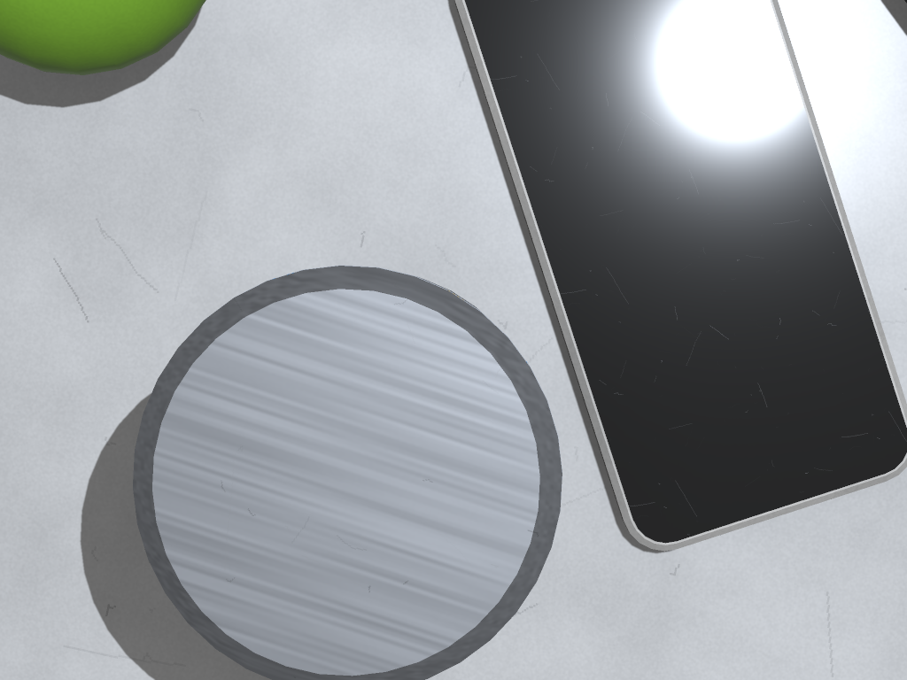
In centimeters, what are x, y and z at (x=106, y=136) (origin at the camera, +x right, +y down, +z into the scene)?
(-7.9, -4.6, 42.7)

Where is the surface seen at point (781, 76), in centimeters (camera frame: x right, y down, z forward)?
(7.3, -5.9, 41.8)

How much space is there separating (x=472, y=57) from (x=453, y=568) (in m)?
0.148

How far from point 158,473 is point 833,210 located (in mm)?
176

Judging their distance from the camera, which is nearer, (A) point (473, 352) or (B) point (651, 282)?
(A) point (473, 352)

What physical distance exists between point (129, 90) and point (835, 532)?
0.190 meters

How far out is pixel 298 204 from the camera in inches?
16.84

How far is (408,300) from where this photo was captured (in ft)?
1.044

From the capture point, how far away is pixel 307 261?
42.8 centimetres

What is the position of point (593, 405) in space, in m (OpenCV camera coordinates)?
(0.031, 0.015, 0.421)

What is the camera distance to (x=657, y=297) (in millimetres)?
420

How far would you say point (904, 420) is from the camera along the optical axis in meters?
0.421

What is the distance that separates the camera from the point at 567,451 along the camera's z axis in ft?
1.408

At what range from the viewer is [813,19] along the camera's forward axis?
0.426 m

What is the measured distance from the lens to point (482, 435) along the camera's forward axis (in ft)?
1.046

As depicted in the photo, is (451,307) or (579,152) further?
(579,152)

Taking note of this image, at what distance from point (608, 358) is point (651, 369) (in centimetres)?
1.0

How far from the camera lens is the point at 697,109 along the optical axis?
41.9cm
